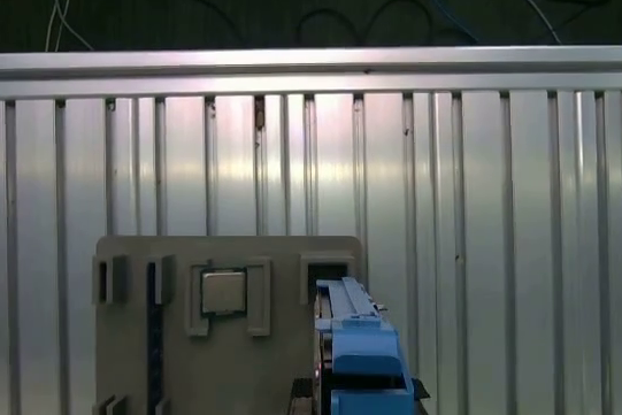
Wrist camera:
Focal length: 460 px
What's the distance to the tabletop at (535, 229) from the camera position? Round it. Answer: About 37 cm
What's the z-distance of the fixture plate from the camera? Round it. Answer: About 36 cm
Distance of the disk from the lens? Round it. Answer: About 12 cm
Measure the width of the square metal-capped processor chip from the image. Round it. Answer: About 3 cm
